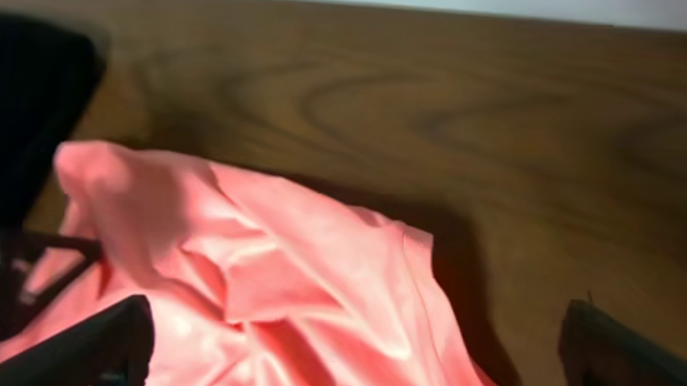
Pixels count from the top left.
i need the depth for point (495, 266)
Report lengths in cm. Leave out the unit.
28.1
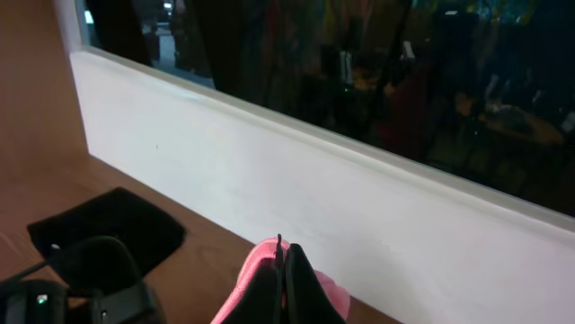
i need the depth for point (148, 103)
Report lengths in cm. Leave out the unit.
81.1
